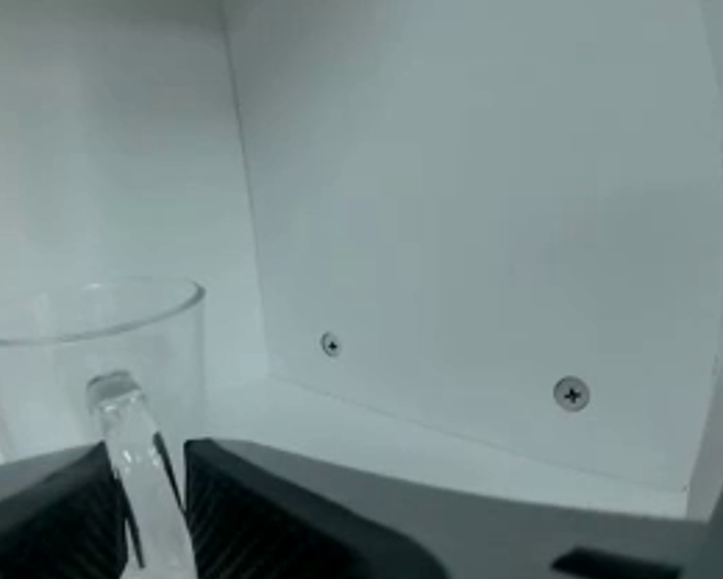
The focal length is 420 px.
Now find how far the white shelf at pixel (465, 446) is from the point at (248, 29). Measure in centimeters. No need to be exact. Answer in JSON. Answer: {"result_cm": 26}
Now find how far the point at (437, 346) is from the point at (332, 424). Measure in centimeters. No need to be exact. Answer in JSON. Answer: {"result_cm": 7}
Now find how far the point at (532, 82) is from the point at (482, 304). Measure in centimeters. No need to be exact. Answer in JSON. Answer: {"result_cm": 9}
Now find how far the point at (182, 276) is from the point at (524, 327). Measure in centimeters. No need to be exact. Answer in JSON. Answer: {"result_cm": 18}
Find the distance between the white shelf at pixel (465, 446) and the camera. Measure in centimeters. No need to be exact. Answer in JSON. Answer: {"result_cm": 22}
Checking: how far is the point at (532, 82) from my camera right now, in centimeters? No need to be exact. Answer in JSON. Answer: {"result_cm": 17}
